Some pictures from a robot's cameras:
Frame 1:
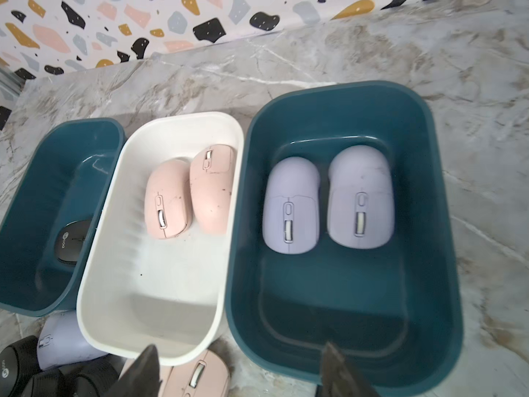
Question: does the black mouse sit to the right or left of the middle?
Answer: left

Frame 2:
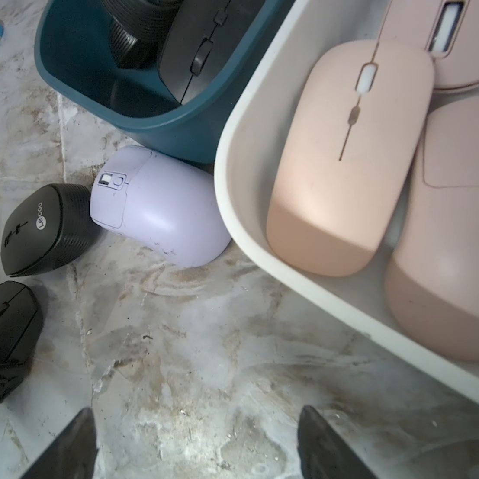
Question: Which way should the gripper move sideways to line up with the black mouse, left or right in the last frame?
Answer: left

